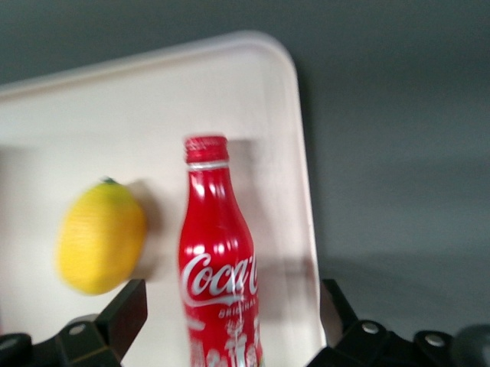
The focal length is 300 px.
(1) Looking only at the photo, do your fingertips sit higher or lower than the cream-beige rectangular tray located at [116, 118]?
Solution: lower
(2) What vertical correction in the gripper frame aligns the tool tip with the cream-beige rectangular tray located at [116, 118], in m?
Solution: up: 0.097 m
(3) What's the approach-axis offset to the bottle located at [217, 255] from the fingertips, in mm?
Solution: 24 mm
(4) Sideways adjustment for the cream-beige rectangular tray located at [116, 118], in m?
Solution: left: 0.108 m
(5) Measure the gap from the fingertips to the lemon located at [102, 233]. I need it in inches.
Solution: 4.2 in
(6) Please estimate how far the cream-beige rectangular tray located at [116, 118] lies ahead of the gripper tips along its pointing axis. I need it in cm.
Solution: 11.9 cm
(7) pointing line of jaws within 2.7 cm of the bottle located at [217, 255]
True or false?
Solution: true
